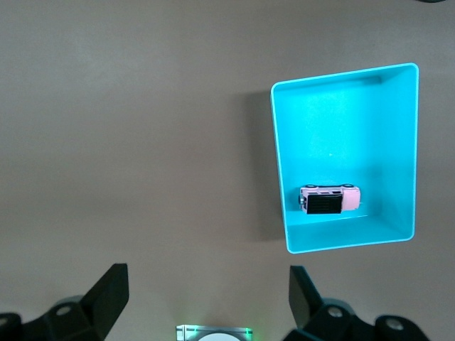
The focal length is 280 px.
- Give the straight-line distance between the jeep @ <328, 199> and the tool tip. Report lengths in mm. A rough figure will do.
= 438
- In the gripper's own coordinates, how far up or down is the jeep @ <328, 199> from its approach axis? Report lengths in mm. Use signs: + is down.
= 42
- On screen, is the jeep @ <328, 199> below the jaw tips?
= no
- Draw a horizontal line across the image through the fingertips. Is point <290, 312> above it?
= no
